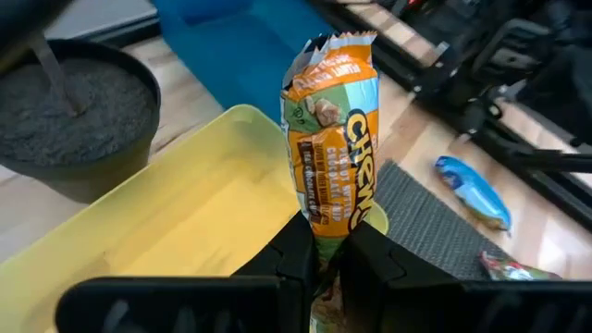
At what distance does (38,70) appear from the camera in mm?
232

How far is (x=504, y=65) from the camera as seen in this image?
0.907 feet

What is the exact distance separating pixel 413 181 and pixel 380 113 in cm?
12.0

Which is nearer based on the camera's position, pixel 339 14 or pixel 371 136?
pixel 371 136

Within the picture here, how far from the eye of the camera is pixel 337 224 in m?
0.082

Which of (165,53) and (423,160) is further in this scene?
(423,160)

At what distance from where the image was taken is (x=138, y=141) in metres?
0.218

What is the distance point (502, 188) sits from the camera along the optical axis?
449 mm

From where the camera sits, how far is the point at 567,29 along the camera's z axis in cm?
27.1

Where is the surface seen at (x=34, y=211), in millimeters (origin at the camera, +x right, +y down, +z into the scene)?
(-229, 36, 258)

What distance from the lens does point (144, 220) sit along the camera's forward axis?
0.268 metres

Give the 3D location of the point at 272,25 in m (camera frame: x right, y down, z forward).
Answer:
(-0.042, -0.234, 0.484)

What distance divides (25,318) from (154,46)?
1.061 ft

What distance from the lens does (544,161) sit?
0.441 m

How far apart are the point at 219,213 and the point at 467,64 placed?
40.3cm

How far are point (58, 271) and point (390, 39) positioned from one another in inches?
22.90

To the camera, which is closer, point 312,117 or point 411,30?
point 312,117

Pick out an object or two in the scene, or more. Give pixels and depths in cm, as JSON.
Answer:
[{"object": "green-orange granola bar", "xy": [333, 139], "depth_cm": 7.5}, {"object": "yellow tray", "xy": [186, 223], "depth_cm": 28.7}]
